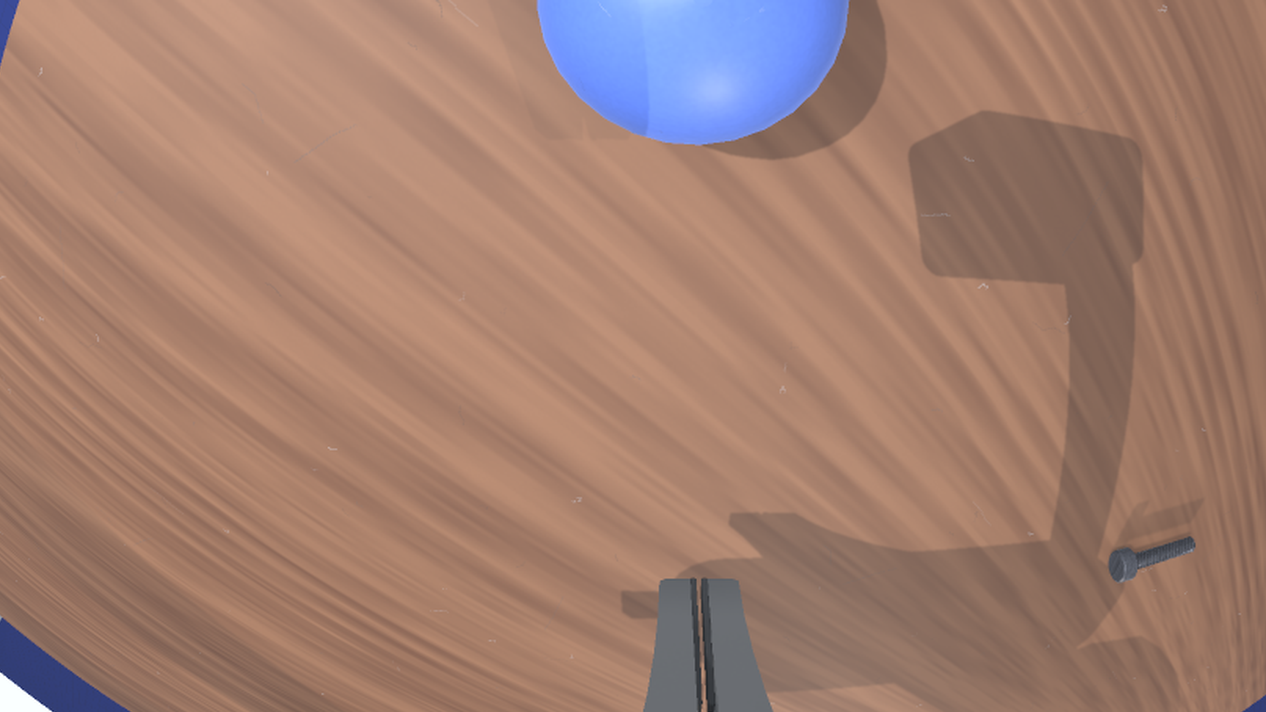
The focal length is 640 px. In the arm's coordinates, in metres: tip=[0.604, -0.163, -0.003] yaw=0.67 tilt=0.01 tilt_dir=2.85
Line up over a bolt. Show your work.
Bolt: at (1130, 562)
Going straight down, the gripper lands at: (692, 472)
Offset right in the picture ≈ 0.150 m
Offset up in the picture ≈ -0.037 m
Picture right, in the arm's axes = (cos(yaw), sin(yaw)) = (cos(0.67), sin(0.67)) = (0.784, 0.621)
Picture up, in the arm's axes = (-sin(yaw), cos(yaw)) = (-0.621, 0.784)
Move = offset right · picture right + offset up · picture up = 0.150 · (0.784, 0.621) + (-0.037) · (-0.621, 0.784) = (0.141, 0.064) m
New position = tip + move = (0.604, -0.163) + (0.141, 0.064) = (0.745, -0.099) m
Length of the move = √(0.141² + 0.064²) = 0.155 m
Lined up already (within 0.02 m)? 0.155 ≥ 0.02, so no
